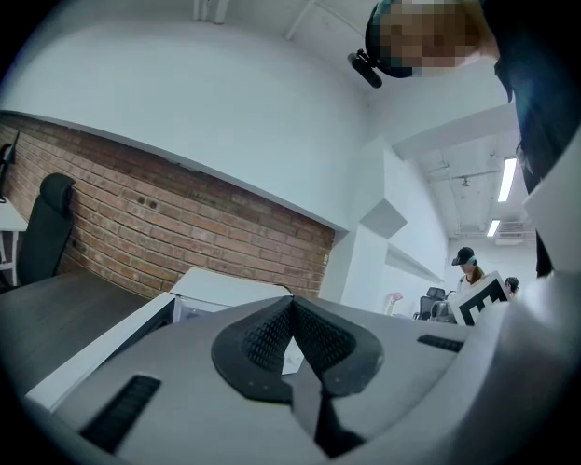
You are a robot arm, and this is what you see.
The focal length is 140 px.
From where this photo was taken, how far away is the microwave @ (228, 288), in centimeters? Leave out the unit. 44
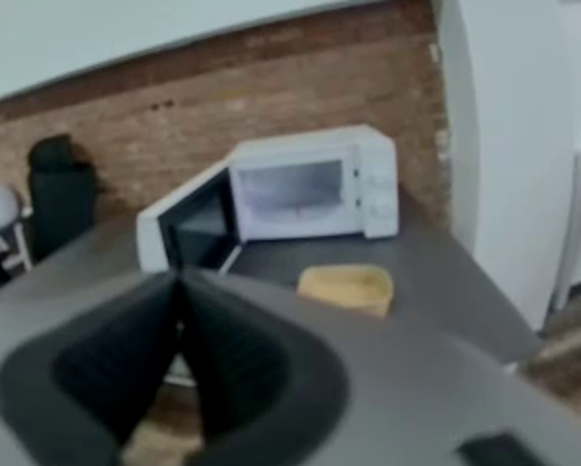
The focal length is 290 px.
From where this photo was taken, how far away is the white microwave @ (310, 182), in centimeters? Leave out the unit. 95
